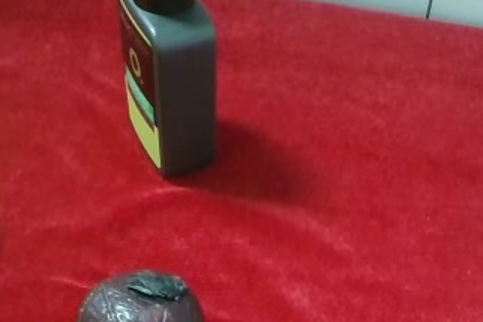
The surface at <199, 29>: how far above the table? 97 millimetres
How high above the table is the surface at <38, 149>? 0 millimetres
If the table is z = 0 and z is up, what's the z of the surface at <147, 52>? 85 millimetres
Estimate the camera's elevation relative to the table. 366 millimetres
